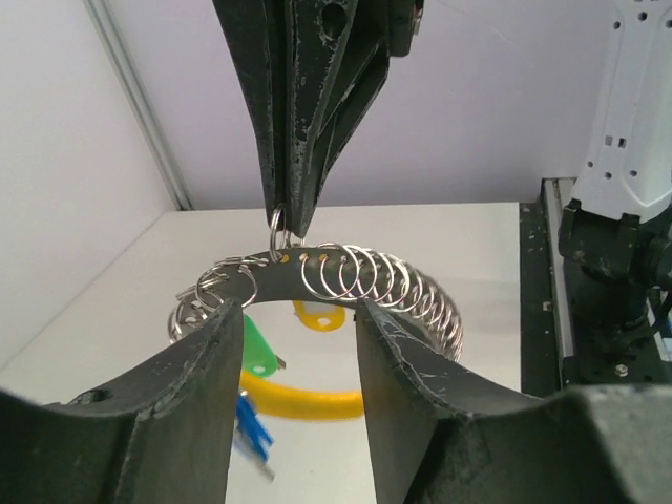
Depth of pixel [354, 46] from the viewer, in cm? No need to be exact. 16 centimeters.
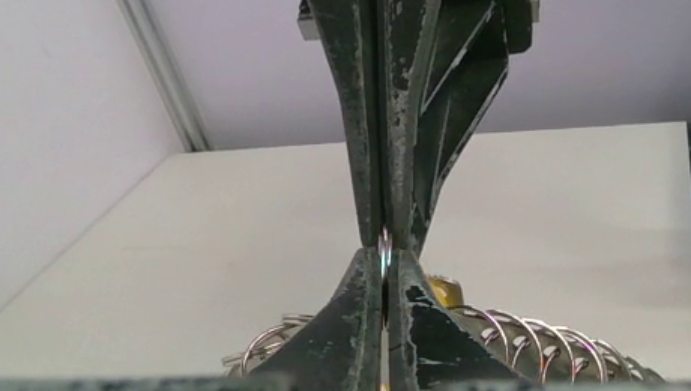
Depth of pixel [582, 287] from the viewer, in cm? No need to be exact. 51 centimeters.
